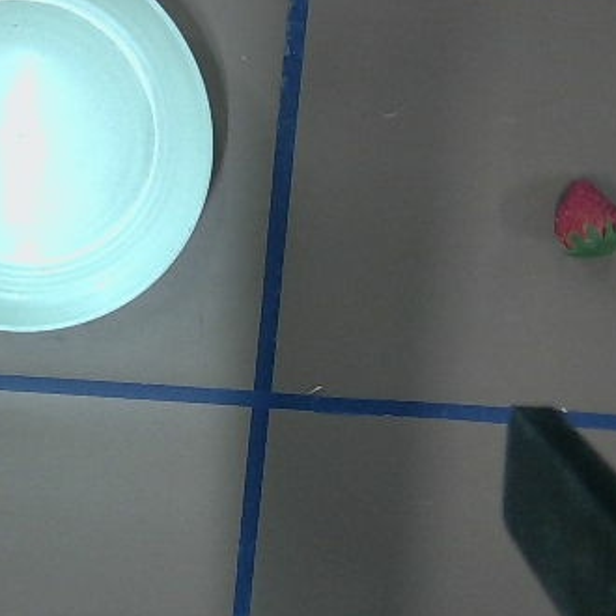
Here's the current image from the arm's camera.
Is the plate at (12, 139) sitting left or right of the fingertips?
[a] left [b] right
a
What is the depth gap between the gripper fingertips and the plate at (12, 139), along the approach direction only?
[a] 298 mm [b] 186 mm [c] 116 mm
a
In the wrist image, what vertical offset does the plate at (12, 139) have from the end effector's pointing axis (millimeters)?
up: 17 mm
